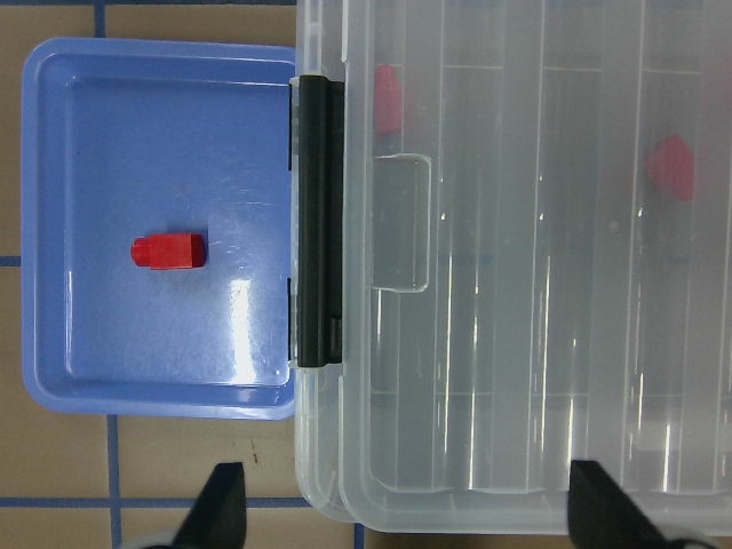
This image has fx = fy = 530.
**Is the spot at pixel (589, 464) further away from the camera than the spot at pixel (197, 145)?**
No

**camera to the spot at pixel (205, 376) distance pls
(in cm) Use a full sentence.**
The estimated depth of the spot at pixel (205, 376) from the camera is 50.6 centimeters.

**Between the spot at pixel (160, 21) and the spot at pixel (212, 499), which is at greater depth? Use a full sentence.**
Comparing the spot at pixel (212, 499) and the spot at pixel (160, 21), the more distant object is the spot at pixel (160, 21).

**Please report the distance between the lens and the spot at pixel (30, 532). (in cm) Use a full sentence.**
The camera sees the spot at pixel (30, 532) at a depth of 51.4 centimeters.

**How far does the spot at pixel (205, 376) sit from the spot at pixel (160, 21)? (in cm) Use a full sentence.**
The vector from the spot at pixel (160, 21) to the spot at pixel (205, 376) has a length of 33.4 centimeters.

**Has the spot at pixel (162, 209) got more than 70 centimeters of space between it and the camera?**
No

